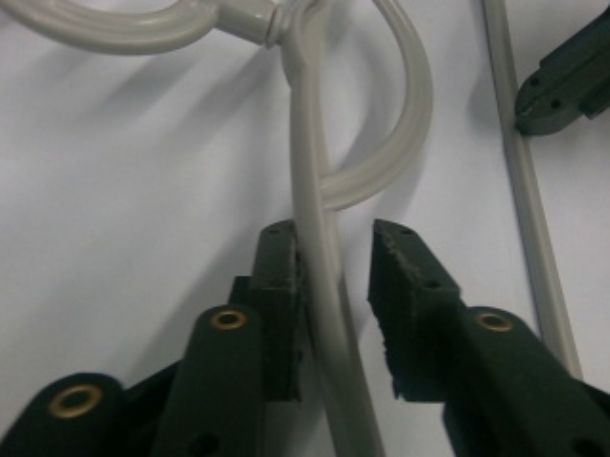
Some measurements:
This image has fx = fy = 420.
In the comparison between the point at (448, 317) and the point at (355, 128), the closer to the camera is the point at (448, 317).
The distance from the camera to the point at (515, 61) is 194 mm.
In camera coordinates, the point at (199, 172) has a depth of 132 mm.
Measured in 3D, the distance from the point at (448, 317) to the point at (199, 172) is 90 mm.
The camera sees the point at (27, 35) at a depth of 143 mm.
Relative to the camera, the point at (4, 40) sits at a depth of 140 mm.
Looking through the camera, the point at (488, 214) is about 150 mm away.
